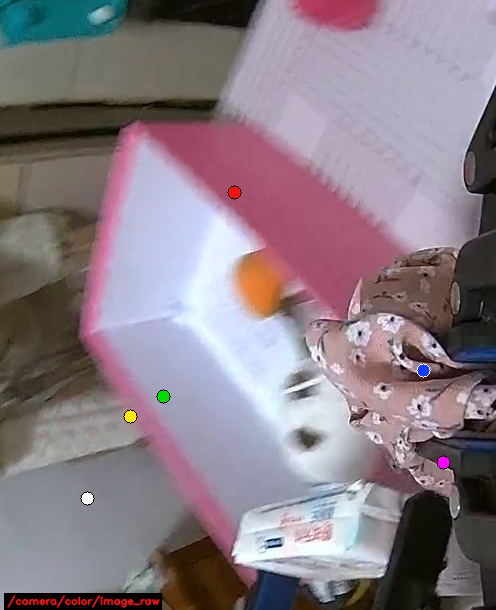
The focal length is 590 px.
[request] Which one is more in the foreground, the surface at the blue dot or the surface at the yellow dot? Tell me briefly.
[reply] The surface at the blue dot, I think.
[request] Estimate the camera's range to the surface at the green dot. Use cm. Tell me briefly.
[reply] Roughly 48 centimeters.
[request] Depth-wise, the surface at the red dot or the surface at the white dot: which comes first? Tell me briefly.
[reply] The surface at the red dot is nearer the lens.
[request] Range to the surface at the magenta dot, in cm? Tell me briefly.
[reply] Somewhere near 11 centimeters.
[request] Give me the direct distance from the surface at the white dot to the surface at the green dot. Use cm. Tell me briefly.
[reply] My estimate is 122 centimeters.
